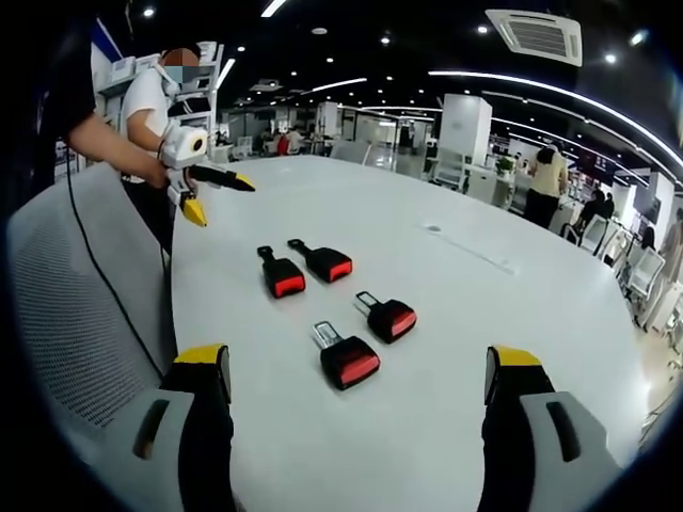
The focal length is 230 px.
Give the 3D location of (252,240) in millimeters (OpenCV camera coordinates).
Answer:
(-225, -30, 488)

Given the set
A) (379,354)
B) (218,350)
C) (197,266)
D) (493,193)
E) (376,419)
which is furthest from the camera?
(493,193)

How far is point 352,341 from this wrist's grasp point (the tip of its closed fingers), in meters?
0.118

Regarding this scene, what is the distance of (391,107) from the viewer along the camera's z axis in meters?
5.630

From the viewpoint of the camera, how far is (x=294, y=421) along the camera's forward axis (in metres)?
0.170

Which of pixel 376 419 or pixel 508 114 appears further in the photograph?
pixel 508 114

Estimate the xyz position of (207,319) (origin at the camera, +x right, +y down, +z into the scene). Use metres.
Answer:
(-0.204, 0.094, 0.268)

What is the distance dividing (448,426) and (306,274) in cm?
32.1

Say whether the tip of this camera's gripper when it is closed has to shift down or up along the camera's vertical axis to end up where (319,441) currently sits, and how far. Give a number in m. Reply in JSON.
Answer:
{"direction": "down", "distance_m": 0.113}

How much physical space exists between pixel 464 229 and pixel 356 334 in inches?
22.74

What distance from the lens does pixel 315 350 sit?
0.255 metres

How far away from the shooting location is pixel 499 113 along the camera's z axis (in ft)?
13.821

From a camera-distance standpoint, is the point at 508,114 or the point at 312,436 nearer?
the point at 312,436

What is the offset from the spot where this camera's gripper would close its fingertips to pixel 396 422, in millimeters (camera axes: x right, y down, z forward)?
(43, 109, 51)

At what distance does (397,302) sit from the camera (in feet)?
0.975

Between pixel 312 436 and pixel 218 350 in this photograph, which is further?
pixel 312 436

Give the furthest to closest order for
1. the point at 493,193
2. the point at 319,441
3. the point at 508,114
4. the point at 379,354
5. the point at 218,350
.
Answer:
the point at 508,114
the point at 493,193
the point at 379,354
the point at 319,441
the point at 218,350

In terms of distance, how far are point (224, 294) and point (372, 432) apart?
0.290 m

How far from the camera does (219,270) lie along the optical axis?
0.374 m

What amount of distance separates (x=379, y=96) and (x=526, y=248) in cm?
682.4

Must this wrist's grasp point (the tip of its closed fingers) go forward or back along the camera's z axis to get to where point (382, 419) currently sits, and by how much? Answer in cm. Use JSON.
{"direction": "forward", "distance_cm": 5.5}

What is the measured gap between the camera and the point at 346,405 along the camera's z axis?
0.635 ft

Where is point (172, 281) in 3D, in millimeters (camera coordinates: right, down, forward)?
(-329, 51, 322)

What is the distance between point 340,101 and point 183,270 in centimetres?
739.1

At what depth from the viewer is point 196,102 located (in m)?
1.293

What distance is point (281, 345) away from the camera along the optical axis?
0.836 feet

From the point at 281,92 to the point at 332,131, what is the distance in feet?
6.885
